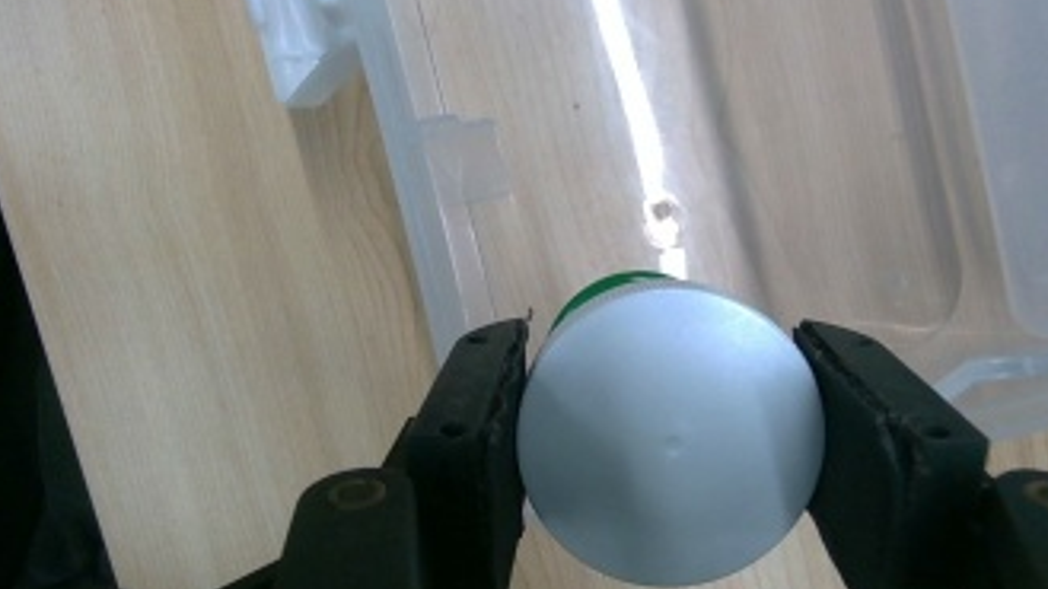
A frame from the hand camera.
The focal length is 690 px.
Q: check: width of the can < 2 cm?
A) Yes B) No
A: B
